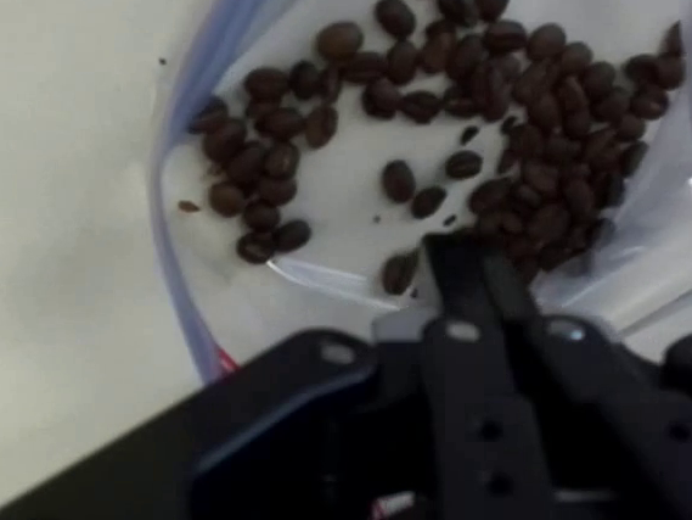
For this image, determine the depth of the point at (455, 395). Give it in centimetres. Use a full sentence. The camera sees the point at (455, 395) at a depth of 10.6 centimetres.
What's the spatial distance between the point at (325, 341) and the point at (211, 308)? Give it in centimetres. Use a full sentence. The distance separating the point at (325, 341) and the point at (211, 308) is roughly 10.5 centimetres.
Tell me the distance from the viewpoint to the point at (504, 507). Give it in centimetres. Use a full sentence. The distance between the lens and the point at (504, 507) is 8.7 centimetres.
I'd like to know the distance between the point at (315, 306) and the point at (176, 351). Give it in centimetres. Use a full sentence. A string stretched from the point at (315, 306) to the point at (176, 351) would measure 3.7 centimetres.
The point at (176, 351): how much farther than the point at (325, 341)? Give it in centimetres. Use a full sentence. The offset in depth of the point at (176, 351) relative to the point at (325, 341) is 10.3 centimetres.
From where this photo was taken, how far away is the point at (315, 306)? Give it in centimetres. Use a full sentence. Judging by eye, the point at (315, 306) is 23.1 centimetres from the camera.
